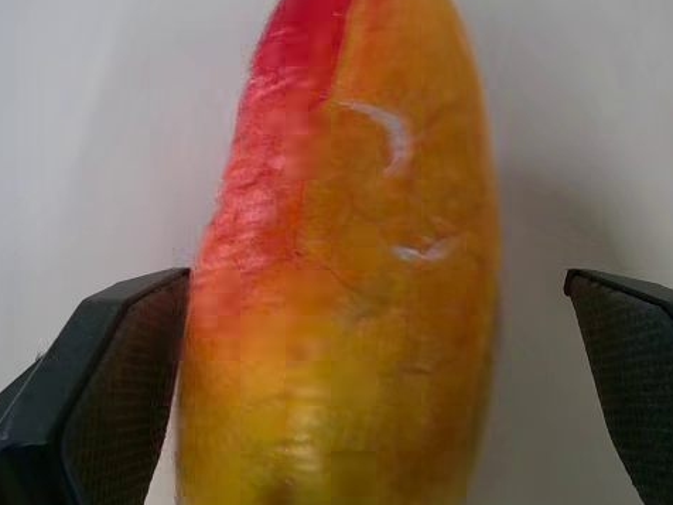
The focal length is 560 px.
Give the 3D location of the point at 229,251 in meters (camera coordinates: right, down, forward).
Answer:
(-0.014, 0.000, 0.074)

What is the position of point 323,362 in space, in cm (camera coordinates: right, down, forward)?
(-0.2, 1.3, 6.5)

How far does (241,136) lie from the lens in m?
0.081

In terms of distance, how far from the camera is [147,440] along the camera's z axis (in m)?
0.078

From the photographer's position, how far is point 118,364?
69mm

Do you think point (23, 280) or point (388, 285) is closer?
point (388, 285)

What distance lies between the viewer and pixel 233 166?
80mm

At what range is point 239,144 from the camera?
0.081 metres

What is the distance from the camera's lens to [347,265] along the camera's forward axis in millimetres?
68

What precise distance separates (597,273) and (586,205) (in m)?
0.034

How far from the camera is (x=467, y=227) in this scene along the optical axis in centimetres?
7.8

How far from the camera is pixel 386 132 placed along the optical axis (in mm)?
74

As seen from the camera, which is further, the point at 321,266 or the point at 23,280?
the point at 23,280

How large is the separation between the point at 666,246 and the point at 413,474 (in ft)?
0.286

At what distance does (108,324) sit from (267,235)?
0.024 m

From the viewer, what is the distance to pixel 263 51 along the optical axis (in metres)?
0.084

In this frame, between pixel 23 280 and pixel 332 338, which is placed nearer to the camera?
pixel 332 338

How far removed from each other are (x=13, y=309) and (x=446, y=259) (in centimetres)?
10.2

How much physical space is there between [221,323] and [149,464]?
25mm

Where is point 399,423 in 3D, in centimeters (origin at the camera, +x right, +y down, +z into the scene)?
(0.8, 2.1, 6.7)
